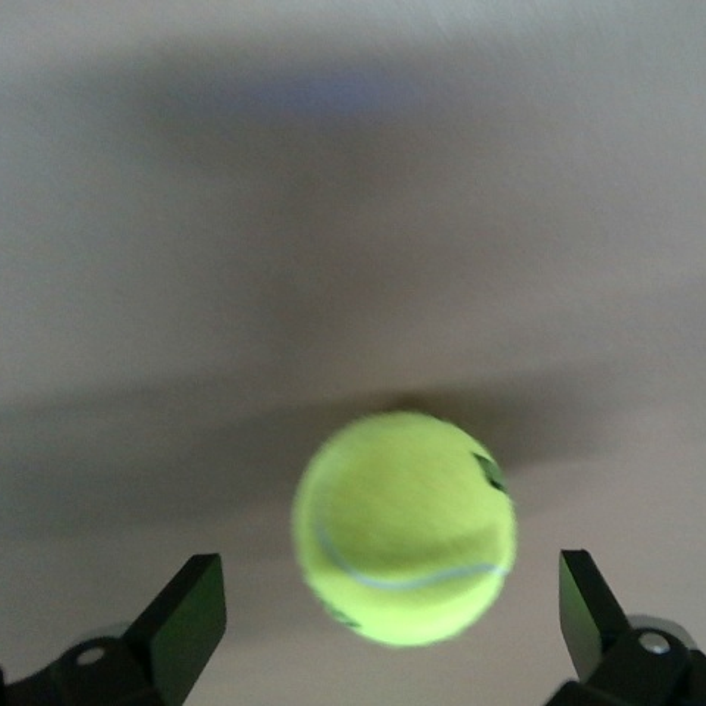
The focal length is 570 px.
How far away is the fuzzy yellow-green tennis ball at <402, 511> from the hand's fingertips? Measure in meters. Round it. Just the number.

0.02

